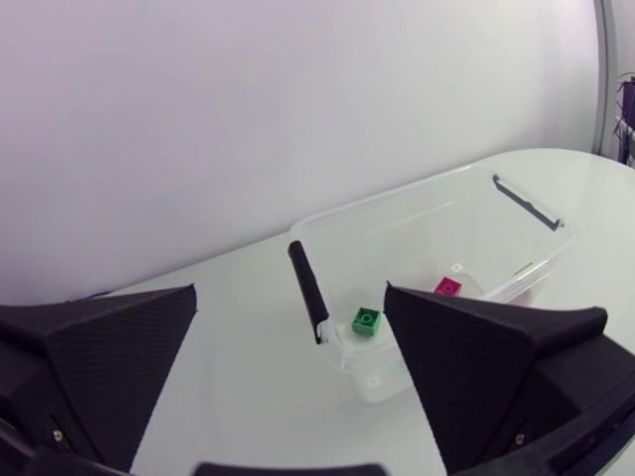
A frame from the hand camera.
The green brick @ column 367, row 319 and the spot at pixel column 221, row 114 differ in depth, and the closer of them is the green brick @ column 367, row 319.
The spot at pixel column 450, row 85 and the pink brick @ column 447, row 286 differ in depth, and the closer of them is the pink brick @ column 447, row 286.
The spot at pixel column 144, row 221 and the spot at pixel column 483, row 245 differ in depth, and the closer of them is the spot at pixel column 483, row 245.
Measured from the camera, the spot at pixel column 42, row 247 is 18.0 inches away.
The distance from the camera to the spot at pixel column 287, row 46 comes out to 17.2 inches.
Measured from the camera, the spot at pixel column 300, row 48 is 17.5 inches away.
